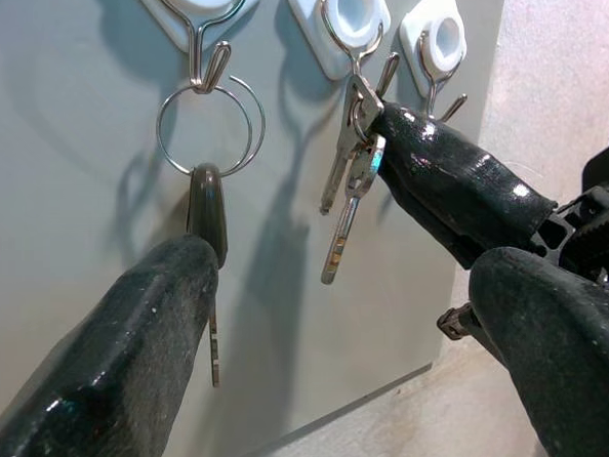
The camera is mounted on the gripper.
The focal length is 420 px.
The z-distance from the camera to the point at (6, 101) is 0.113 m.
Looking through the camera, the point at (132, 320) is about 0.064 m away.
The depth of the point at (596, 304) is 0.067 m.
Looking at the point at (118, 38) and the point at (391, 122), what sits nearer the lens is the point at (118, 38).
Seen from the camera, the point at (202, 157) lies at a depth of 0.149 m.
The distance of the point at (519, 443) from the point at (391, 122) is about 0.495 m.
